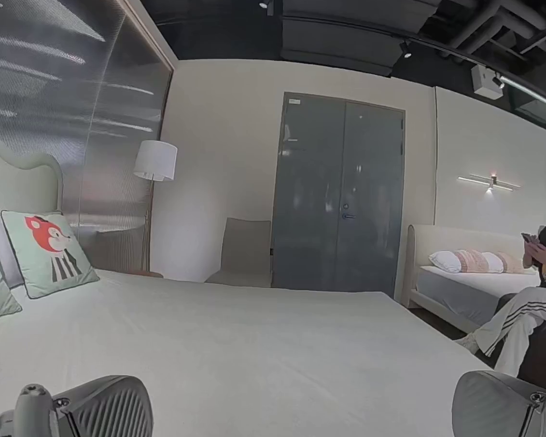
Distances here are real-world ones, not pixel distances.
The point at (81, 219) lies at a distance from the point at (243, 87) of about 2.2 meters.
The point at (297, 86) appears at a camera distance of 3.0 meters.
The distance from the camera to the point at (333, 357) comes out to 0.6 meters.
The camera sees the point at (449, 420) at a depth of 0.3 meters.
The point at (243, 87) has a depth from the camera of 3.0 meters.
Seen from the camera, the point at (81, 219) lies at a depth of 1.8 meters.
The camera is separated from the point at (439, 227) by 2.7 meters.
